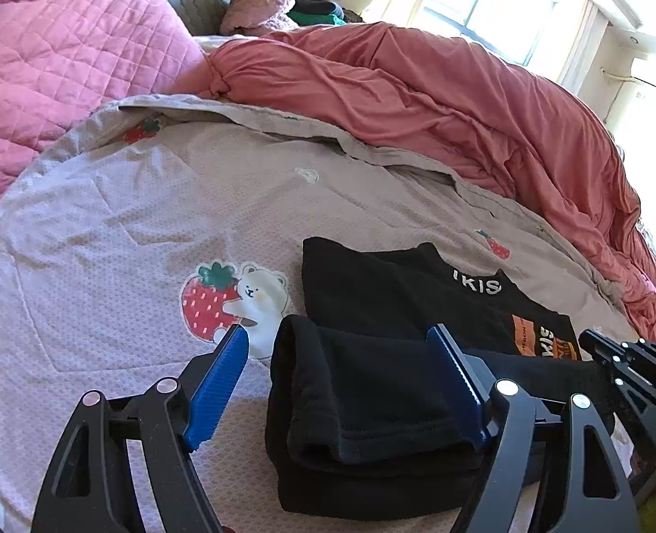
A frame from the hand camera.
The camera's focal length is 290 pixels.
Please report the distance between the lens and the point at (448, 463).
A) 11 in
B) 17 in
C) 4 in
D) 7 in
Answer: C
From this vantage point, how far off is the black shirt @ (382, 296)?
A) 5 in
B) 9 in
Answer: B
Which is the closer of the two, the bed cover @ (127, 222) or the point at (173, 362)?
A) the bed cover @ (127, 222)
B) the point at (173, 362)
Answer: B
